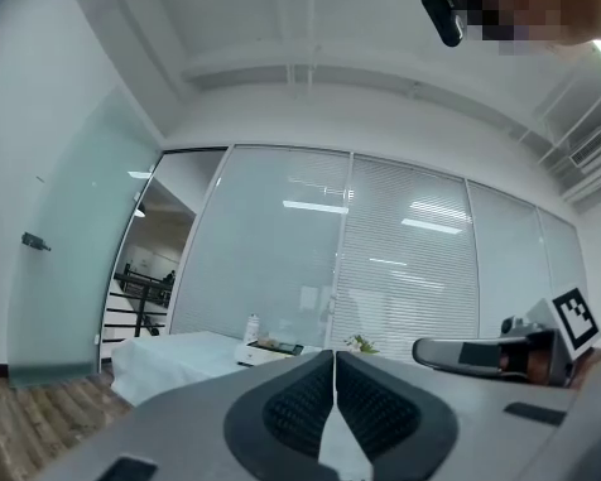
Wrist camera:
how far the stove at pixel (268, 346) from pixel (246, 275)
0.65 m
how far pixel (332, 191) from pixel (268, 391)
1.48 m
how far pixel (442, 158) from pixel (400, 168)
0.50 m
how far pixel (326, 202) from pixel (352, 224)
0.26 m
Need depth of pixel (352, 224) from the camera.
1.33 m
Is pixel (268, 391) further away from the camera than the stove at pixel (268, 346)?
no
Give the depth of pixel (326, 202) relative to the camera.
1.42 m
